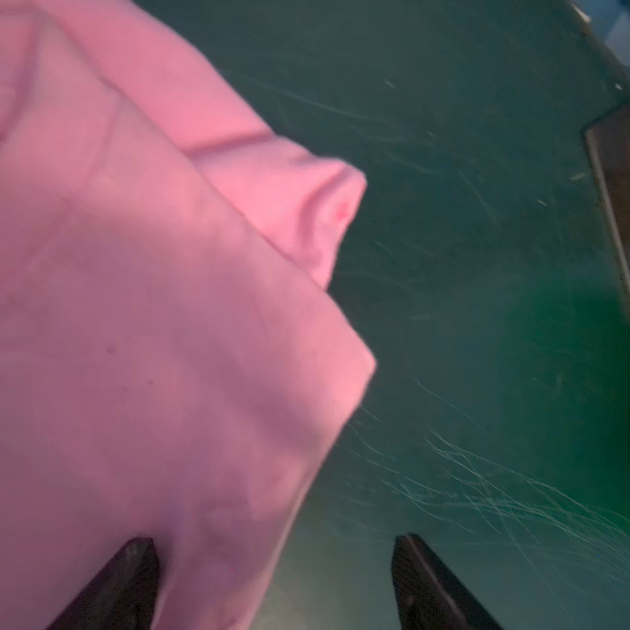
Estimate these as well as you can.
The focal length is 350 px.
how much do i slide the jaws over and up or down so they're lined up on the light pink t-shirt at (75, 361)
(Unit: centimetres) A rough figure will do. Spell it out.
Five centimetres to the left / four centimetres up.

